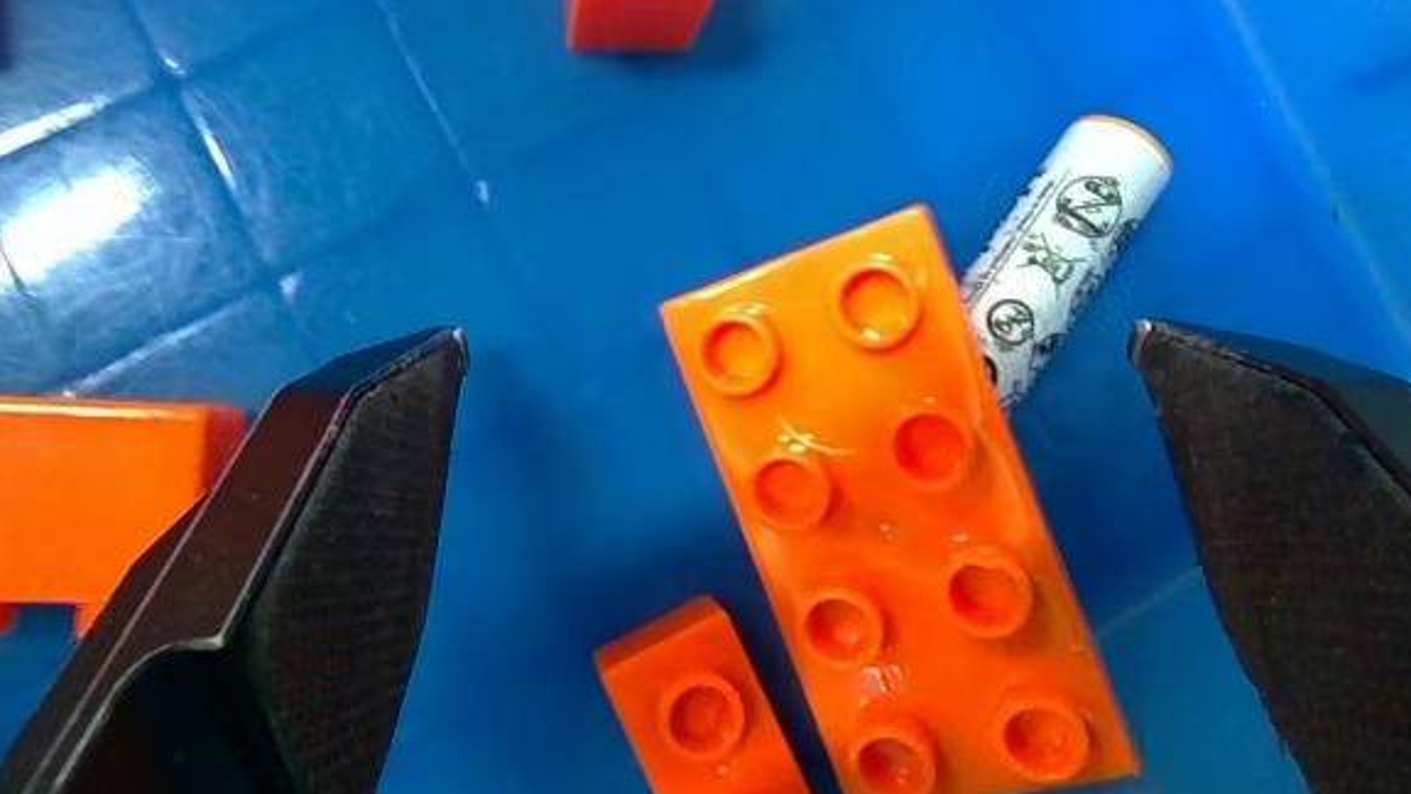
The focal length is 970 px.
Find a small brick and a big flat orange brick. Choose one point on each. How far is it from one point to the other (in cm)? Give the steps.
Small brick: pixel (714, 736), depth ≈ 10.3 cm
Big flat orange brick: pixel (897, 506), depth ≈ 10.0 cm
Difference in the image plane ≈ 3.2 cm
Depth difference = 10.3 - 10.0 = 0.3 cm
Straight-line distance = sqrt(difference in the image plane^2 + depth difference^2) = sqrt(3.2^2 + 0.3^2) = 3.2 cm
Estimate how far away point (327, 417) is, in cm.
7.4
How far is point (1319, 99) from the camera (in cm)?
12.4
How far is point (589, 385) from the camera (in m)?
0.116
